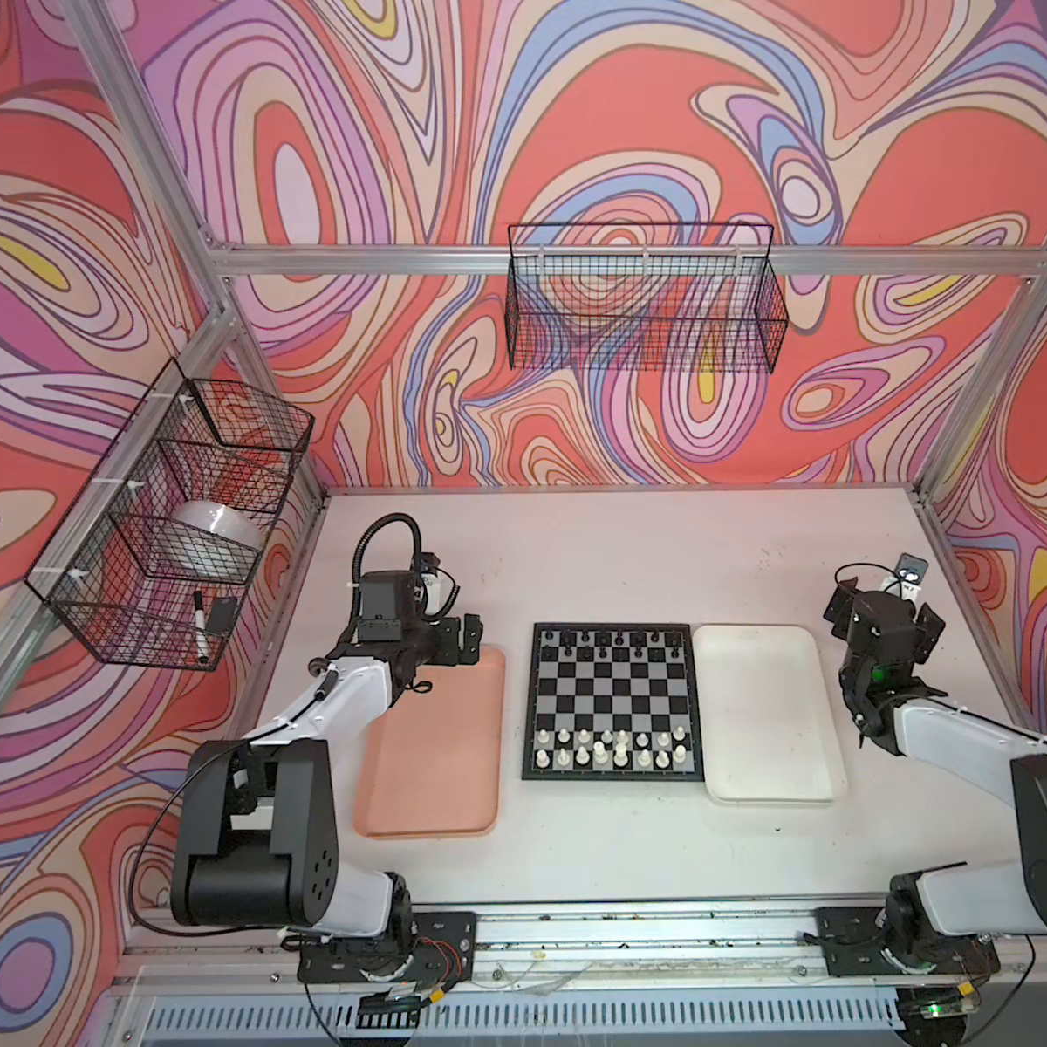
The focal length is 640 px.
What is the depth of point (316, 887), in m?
0.45
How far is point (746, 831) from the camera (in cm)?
83.7
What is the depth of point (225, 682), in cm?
97.8
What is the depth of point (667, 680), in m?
0.95
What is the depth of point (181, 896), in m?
0.43
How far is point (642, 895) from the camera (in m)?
0.80
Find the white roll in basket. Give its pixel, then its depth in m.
(203, 540), 0.710 m
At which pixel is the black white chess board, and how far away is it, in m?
(607, 701), 0.938 m
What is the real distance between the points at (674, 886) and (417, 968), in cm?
31.4
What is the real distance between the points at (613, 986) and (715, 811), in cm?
23.6
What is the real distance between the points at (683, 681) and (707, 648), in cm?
8.7
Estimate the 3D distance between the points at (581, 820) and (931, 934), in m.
0.41
